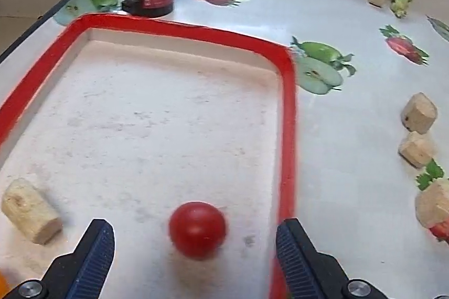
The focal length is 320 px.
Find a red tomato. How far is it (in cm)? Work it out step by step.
Position in the image: (197, 224)
Endpoints: (174, 212), (219, 245)
Apparent size = √((219 - 174)² + (245 - 212)²) = 56 px
Actual size ≈ 3.1 cm
Depth = focal length · actual size / apparent size = 320 · 3.1 / 56 = 17.7 cm
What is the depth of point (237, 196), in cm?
21.2
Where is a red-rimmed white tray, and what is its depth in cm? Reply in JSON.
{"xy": [136, 118], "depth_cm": 24.8}
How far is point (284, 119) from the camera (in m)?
0.240
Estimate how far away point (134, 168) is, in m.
0.219
